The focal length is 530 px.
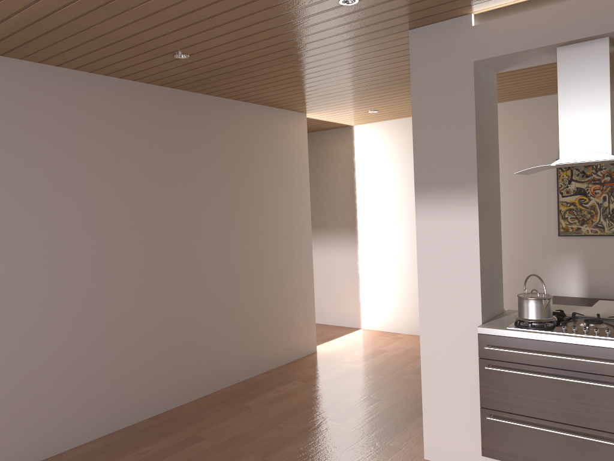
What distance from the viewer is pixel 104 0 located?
264cm

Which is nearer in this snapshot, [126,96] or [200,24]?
[200,24]

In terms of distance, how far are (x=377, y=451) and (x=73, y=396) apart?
2170 millimetres

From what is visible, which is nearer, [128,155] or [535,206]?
[128,155]

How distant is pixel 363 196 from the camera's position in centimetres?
699

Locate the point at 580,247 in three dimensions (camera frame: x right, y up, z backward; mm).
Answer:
(2796, -169, -5443)

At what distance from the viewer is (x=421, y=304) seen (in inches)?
132

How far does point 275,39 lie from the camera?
3.35 meters

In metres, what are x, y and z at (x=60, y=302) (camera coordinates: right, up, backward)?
(-1.73, -0.51, -3.73)

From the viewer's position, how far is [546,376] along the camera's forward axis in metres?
2.81

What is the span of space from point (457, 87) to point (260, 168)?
263 cm

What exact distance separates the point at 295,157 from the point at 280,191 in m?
0.46

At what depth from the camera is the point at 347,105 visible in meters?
5.64

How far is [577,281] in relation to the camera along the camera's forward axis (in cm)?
547

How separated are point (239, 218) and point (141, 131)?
4.23ft

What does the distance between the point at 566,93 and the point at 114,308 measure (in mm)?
3381

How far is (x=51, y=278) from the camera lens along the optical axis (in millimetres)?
3686

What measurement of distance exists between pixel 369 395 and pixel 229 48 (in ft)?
9.93

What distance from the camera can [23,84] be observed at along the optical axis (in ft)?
11.6

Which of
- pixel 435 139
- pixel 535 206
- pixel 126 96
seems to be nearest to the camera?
pixel 435 139

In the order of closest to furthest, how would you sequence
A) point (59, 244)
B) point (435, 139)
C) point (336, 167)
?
point (435, 139), point (59, 244), point (336, 167)

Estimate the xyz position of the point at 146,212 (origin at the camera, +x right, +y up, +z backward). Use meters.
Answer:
(-1.30, 0.14, -4.29)

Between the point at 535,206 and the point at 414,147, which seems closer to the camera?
the point at 414,147
